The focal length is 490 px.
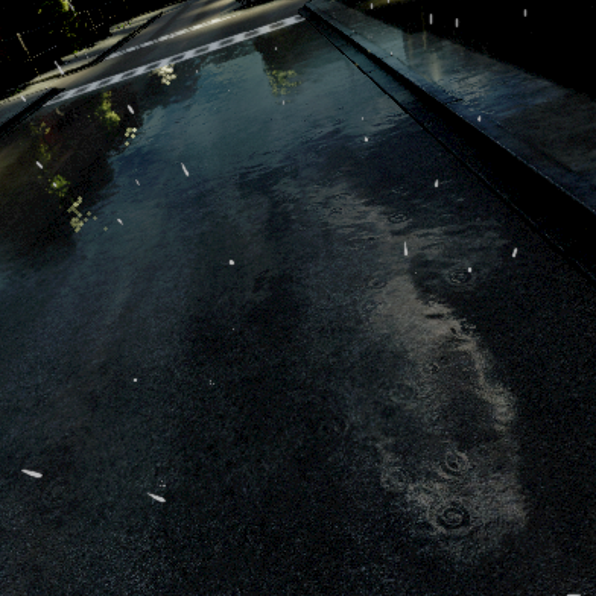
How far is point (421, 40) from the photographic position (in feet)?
46.0

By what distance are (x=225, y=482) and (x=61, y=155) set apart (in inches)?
589

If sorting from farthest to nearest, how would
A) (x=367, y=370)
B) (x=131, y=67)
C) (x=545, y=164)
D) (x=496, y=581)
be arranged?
(x=131, y=67)
(x=545, y=164)
(x=367, y=370)
(x=496, y=581)

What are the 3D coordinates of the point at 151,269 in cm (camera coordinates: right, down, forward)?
(-224, -40, 745)

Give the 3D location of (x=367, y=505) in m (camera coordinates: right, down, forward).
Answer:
(0.50, 1.51, 3.38)

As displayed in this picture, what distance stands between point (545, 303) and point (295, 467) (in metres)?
2.84

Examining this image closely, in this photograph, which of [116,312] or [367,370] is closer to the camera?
[367,370]

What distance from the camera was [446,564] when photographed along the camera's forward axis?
9.58ft

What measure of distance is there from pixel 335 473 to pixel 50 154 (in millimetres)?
16351

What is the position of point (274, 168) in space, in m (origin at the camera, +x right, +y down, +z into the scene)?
(-0.46, -2.44, 9.71)

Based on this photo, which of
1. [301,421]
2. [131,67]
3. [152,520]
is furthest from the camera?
[131,67]

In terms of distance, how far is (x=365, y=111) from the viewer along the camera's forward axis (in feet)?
36.5

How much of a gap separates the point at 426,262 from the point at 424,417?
235 centimetres

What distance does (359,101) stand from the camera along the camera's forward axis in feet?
39.0

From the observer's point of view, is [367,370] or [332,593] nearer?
[332,593]

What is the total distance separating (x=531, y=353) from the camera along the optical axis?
13.9ft

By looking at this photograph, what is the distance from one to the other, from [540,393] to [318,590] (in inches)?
90.5

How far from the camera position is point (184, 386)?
4.97 meters

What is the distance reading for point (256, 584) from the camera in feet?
10.1

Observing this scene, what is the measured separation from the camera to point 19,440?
16.1 ft

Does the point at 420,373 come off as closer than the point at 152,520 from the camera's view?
No

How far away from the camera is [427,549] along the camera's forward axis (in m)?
3.03

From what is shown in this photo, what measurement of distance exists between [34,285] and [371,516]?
23.3ft
